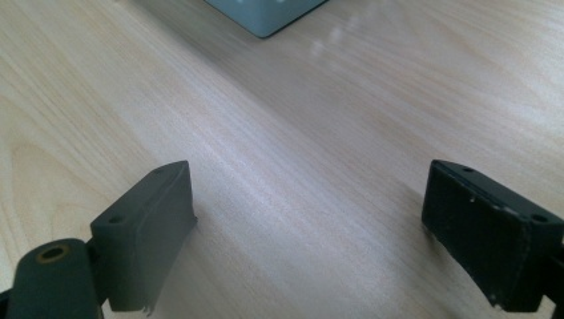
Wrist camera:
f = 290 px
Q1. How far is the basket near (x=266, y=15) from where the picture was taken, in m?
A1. about 0.136m

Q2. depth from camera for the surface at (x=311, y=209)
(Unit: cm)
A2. about 10.5cm

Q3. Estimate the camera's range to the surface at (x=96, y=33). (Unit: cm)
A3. about 15.1cm

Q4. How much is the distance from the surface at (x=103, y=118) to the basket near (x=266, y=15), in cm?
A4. about 8.7cm

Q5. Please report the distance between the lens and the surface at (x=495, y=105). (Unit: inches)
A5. about 4.9in

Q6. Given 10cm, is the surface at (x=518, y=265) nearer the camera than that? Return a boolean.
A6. true

